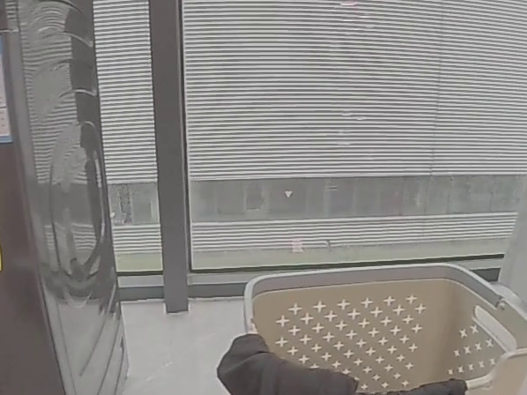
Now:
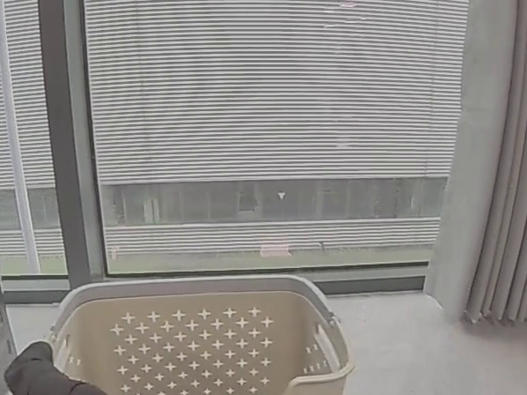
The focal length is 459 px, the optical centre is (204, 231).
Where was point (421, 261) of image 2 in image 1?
[489, 254]
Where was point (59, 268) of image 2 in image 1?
[143, 264]
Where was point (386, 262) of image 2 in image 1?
[458, 255]
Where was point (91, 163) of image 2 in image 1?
[185, 157]
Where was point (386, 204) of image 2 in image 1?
[461, 199]
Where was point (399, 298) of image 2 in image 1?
hidden
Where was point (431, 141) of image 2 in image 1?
[504, 139]
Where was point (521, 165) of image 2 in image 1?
out of view
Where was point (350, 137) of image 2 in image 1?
[433, 134]
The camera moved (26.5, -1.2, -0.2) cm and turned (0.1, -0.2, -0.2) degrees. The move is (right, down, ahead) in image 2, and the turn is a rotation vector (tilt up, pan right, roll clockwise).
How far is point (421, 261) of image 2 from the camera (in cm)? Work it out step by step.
Same point in image 1: (489, 254)
Lens distortion: too large to triangulate
Depth ≈ 140.7 cm
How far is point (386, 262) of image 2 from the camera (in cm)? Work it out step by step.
Same point in image 1: (458, 255)
Lens distortion: too large to triangulate
Depth ≈ 140.8 cm
